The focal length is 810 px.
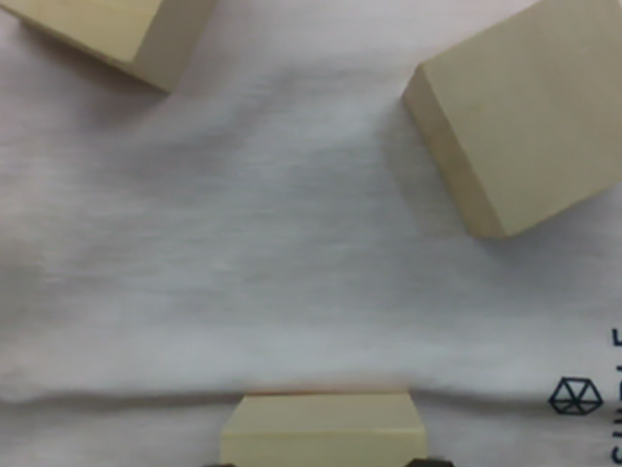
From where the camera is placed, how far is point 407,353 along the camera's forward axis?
0.294 meters

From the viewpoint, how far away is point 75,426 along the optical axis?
29.9 cm

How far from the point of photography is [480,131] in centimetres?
23.7

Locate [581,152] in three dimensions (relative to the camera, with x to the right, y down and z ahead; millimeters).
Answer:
(79, -23, 236)

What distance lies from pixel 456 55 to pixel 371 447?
0.374 feet

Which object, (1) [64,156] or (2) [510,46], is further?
(1) [64,156]

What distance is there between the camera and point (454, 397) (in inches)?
11.55

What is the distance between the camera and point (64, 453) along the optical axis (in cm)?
30.0

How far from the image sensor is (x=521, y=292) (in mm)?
294

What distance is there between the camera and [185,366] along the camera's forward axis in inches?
11.71

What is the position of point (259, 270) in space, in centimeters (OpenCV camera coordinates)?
(-1.9, 1.3, 29.7)

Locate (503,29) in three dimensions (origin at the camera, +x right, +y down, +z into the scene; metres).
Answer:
(0.056, -0.059, 0.237)

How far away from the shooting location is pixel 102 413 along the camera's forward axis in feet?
0.981

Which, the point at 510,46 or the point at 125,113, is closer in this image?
the point at 510,46

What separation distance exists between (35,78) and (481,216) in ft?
0.543

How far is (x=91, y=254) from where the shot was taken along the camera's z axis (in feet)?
0.979

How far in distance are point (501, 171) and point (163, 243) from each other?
0.127 metres

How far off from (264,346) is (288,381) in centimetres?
1.5

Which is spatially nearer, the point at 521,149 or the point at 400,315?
the point at 521,149

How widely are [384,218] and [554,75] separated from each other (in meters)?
0.084

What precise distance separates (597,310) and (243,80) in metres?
0.152
